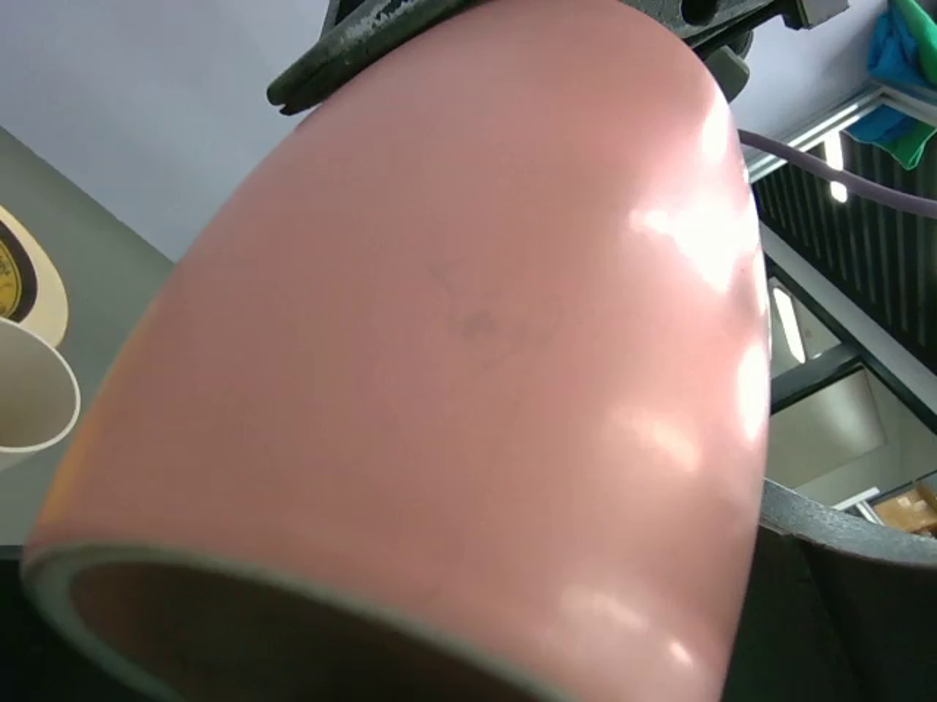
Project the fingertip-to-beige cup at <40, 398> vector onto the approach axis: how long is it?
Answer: 118 mm
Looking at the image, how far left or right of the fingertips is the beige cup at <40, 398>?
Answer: left 270 mm
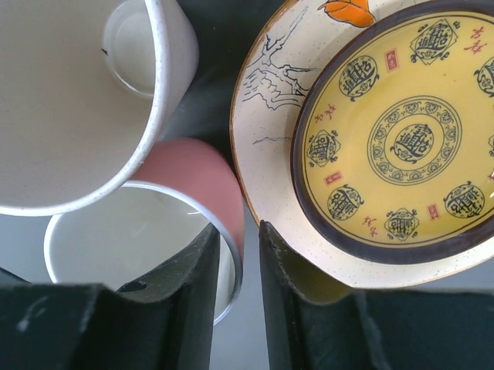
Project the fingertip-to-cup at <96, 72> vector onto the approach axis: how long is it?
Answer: 82 mm
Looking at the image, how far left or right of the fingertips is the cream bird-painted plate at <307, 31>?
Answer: right 35 mm
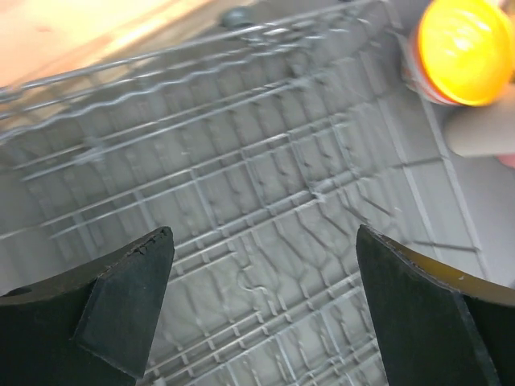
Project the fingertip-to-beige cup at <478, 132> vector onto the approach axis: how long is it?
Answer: 217 mm
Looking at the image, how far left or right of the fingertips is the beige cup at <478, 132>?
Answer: right 256 mm
